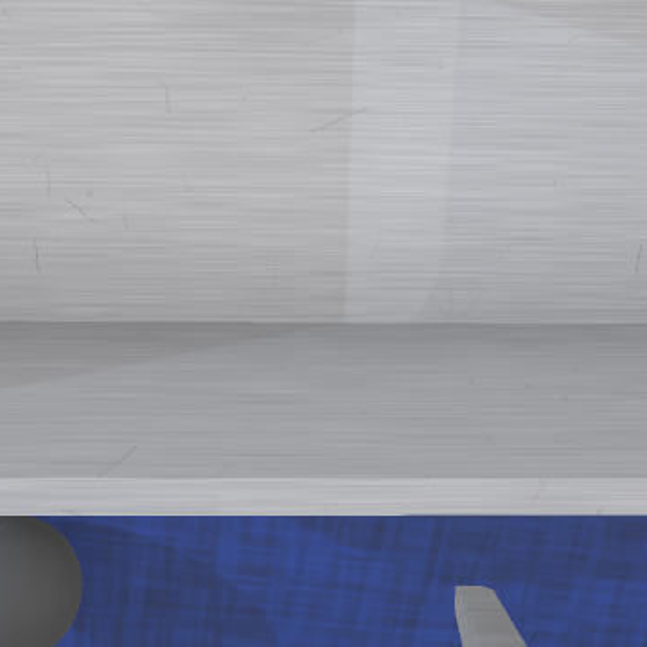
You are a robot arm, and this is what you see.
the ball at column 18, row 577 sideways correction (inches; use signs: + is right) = -2.4
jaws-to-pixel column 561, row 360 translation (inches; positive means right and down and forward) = (2.8, -0.1, 3.2)
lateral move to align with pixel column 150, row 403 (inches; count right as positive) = -0.8
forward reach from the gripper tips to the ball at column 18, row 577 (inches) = 3.0
